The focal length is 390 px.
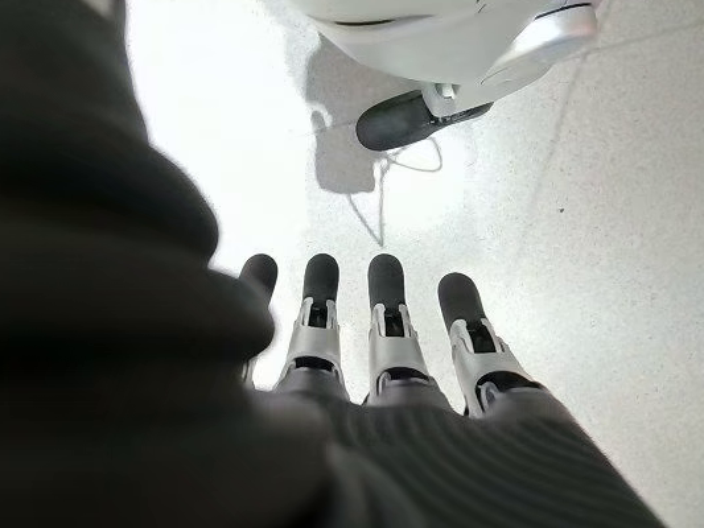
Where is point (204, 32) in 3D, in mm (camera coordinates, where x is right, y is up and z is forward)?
(-214, 336, 546)

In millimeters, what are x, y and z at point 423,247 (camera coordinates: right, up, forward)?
(104, 25, 595)

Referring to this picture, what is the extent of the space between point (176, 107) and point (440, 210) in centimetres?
42.1

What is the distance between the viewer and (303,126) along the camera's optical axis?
1.864ft

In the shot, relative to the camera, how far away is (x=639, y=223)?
1.891 feet

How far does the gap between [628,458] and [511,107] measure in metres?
0.556

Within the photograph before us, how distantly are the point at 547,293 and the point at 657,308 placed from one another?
0.490 ft

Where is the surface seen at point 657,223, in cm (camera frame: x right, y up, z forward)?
(41.3, 5.5, 57.5)

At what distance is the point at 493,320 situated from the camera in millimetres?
611

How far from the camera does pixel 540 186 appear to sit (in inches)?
22.53

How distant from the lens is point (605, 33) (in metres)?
0.529

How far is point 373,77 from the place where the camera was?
55.2 centimetres

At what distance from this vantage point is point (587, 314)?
23.75 inches

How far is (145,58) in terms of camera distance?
0.551 meters

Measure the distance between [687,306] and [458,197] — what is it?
35.4 cm

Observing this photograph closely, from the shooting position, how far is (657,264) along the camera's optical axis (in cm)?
58.6

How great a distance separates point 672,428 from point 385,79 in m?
0.667

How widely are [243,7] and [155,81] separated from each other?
0.551 ft
